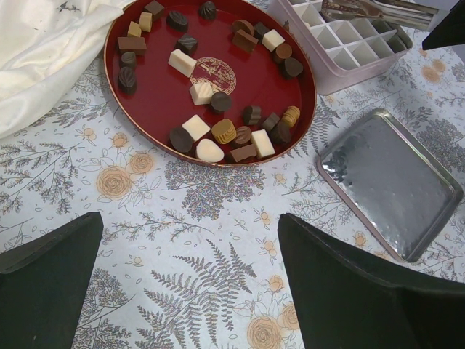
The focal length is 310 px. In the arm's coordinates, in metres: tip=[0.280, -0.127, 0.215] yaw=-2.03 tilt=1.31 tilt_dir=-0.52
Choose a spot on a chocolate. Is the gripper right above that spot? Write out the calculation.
Chocolate: pixel (176, 21)
Spot straight below the gripper: (150, 273)
Gap right in the picture ≈ 0.016 m
Gap up in the picture ≈ 0.351 m
Picture right, in the arm's axes = (cos(yaw), sin(yaw)) = (cos(-2.03), sin(-2.03)) = (-0.443, -0.896)
Picture up, in the arm's axes = (-sin(yaw), cos(yaw)) = (0.896, -0.443)
Move = gap right × picture right + gap up × picture up = 0.016 × (-0.443, -0.896) + 0.351 × (0.896, -0.443) = (0.307, -0.170) m
Goal = tip + move = (0.280, -0.127) + (0.307, -0.170) = (0.587, -0.297) m
Length of the move = √(0.307² + (-0.170)²) = 0.351 m
Lined up (within 0.02 m)? 0.351 ≥ 0.02, so no
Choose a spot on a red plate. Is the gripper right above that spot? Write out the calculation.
Red plate: pixel (158, 108)
Spot straight below the gripper: (150, 273)
Gap right in the picture ≈ -0.002 m
Gap up in the picture ≈ 0.205 m
Picture right, in the arm's axes = (cos(yaw), sin(yaw)) = (cos(-2.03), sin(-2.03)) = (-0.443, -0.896)
Picture up, in the arm's axes = (-sin(yaw), cos(yaw)) = (0.896, -0.443)
Move = gap right × picture right + gap up × picture up = -0.002 × (-0.443, -0.896) + 0.205 × (0.896, -0.443) = (0.185, -0.089) m
Goal = tip + move = (0.280, -0.127) + (0.185, -0.089) = (0.465, -0.216) m
Length of the move = √(0.185² + (-0.089)²) = 0.205 m
Lined up (within 0.02 m)? 0.205 ≥ 0.02, so no
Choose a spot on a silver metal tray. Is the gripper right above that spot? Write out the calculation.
Silver metal tray: pixel (402, 193)
Spot straight below the gripper: (150, 273)
Gap right in the picture ≈ 0.358 m
Gap up in the picture ≈ 0.121 m
Picture right, in the arm's axes = (cos(yaw), sin(yaw)) = (cos(-2.03), sin(-2.03)) = (-0.443, -0.896)
Picture up, in the arm's axes = (-sin(yaw), cos(yaw)) = (0.896, -0.443)
Move = gap right × picture right + gap up × picture up = 0.358 × (-0.443, -0.896) + 0.121 × (0.896, -0.443) = (-0.050, -0.374) m
Goal = tip + move = (0.280, -0.127) + (-0.050, -0.374) = (0.230, -0.501) m
Length of the move = √((-0.050)² + (-0.374)²) = 0.377 m
Lined up (within 0.02 m)? 0.377 ≥ 0.02, so no
